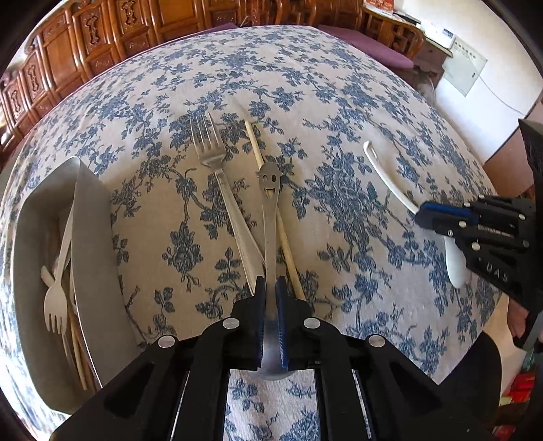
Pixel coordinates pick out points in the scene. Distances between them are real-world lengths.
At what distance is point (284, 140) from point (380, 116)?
149mm

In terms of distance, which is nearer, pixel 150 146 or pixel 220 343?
pixel 220 343

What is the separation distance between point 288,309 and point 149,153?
0.198 m

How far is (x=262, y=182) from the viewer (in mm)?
163

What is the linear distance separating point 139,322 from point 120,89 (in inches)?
16.00

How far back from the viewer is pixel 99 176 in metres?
0.169

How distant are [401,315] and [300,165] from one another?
0.153 meters

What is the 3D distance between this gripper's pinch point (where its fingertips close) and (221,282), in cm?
3.5

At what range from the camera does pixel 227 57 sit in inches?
10.72

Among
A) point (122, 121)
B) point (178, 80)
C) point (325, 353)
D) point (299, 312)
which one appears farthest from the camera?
point (178, 80)

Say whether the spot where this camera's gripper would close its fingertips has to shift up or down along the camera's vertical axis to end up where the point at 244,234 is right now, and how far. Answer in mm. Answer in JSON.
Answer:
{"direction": "up", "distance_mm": 32}

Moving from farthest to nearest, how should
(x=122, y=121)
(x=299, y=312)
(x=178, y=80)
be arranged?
(x=178, y=80) → (x=122, y=121) → (x=299, y=312)

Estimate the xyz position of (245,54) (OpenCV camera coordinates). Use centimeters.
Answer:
(-4.7, -32.1, 27.7)

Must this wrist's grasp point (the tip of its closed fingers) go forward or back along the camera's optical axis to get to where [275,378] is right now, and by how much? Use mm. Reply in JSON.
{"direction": "back", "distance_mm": 20}

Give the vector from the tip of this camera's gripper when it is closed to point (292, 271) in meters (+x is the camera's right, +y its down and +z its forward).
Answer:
(0.014, -0.007, 0.009)

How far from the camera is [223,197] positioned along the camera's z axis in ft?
0.520

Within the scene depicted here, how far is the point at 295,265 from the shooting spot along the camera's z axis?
0.143 metres

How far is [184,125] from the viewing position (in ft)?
0.636

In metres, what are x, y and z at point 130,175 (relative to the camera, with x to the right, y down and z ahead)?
(-0.141, -0.055, 0.169)

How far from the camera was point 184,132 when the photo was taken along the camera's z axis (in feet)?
0.620

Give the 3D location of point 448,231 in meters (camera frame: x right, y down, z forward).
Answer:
(0.142, 0.001, 0.123)

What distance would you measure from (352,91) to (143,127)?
11.24 inches

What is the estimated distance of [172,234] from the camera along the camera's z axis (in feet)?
0.486

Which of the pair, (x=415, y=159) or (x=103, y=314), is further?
(x=415, y=159)

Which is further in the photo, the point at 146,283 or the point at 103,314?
the point at 146,283

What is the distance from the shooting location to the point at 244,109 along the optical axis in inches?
8.08

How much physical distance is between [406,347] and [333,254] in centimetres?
10.1
